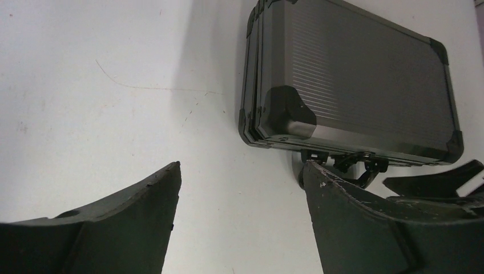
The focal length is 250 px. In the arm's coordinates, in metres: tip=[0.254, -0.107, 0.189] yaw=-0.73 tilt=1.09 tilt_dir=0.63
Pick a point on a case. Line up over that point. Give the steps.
Case: at (347, 94)
Where the gripper would land: (189, 175)
Offset right in the image ≈ 0.176 m
Offset up in the image ≈ 0.100 m
Image right, in the arm's axes = (cos(yaw), sin(yaw)) = (cos(-0.73), sin(-0.73)) = (0.745, -0.667)
Image up, in the arm's axes = (-sin(yaw), cos(yaw)) = (0.667, 0.745)
Move = offset right × image right + offset up × image up = 0.176 × (0.745, -0.667) + 0.100 × (0.667, 0.745) = (0.198, -0.043) m
Target = tip + move = (0.254, -0.107) + (0.198, -0.043) = (0.452, -0.150) m
Distance to move = √(0.198² + (-0.043)²) = 0.203 m
Lined up before moving (within 0.02 m)? 0.203 ≥ 0.02, so no
